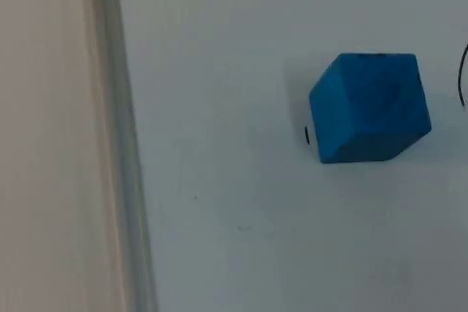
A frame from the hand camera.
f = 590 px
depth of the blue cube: 33.0 cm.
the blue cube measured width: 6.7 cm.
